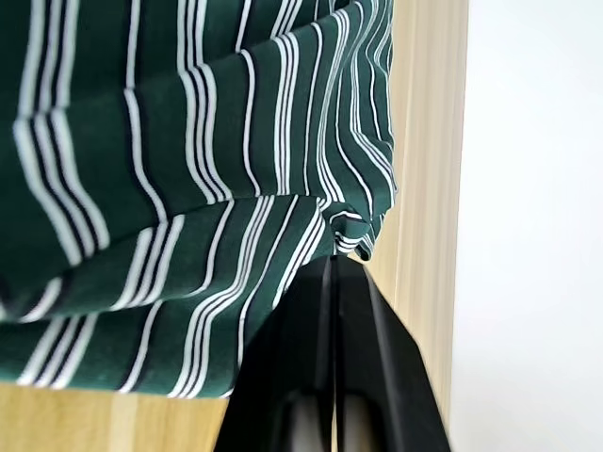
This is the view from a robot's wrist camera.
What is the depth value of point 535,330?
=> 55.3 centimetres
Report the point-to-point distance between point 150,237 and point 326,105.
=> 11.6 centimetres
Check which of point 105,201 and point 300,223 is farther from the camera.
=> point 300,223
